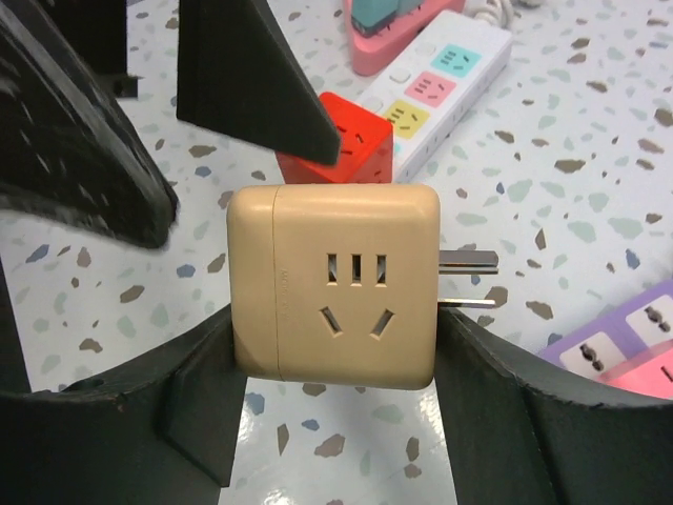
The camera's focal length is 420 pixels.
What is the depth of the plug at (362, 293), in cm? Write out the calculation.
Actual span ≈ 5.4 cm
Edges: (362, 184), (362, 385)
Span in the image = 385 − 184 = 201 px
Depth = focal length × actual span ÷ span in the image = 420 × 5.4 ÷ 201 = 11.3 cm
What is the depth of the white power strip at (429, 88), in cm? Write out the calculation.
Actual span ≈ 8.1 cm
Edges: (395, 60), (462, 115)
Span in the image = √((462 − 395)² + (115 − 60)²) = 87 px
Depth = focal length × actual span ÷ span in the image = 420 × 8.1 ÷ 87 = 39.1 cm
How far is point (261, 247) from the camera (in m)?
0.109
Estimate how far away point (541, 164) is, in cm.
34.7
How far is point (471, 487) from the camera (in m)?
0.097
